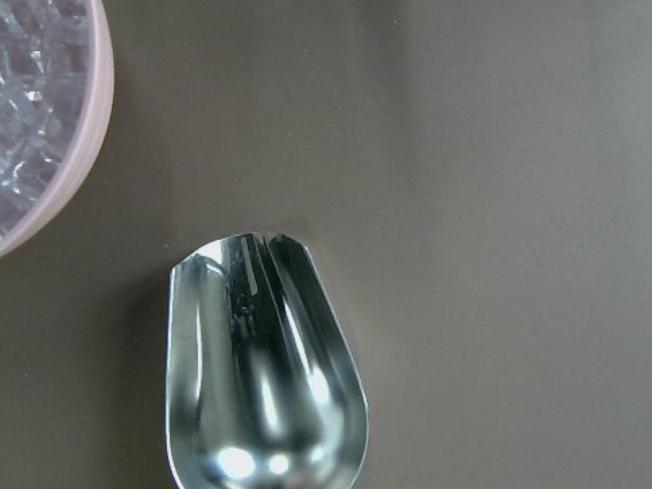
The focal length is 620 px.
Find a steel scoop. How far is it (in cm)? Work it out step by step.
Pixel: (263, 387)
Endpoints: (166, 404), (367, 404)
Size in pixels = 367 - 166 = 201 px
Actual size ≈ 9.7 cm
Depth = focal length × actual size / size in pixels = 620 × 9.7 / 201 = 29.9 cm
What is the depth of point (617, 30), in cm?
35.3
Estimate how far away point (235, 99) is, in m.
0.334
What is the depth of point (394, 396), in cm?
34.9
